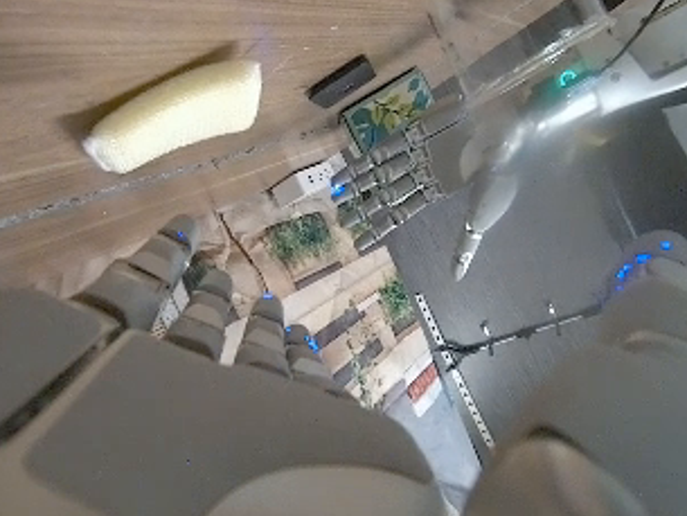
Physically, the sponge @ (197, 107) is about 10.3 centimeters in length.
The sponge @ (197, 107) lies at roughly 28.3 centimeters from the camera.
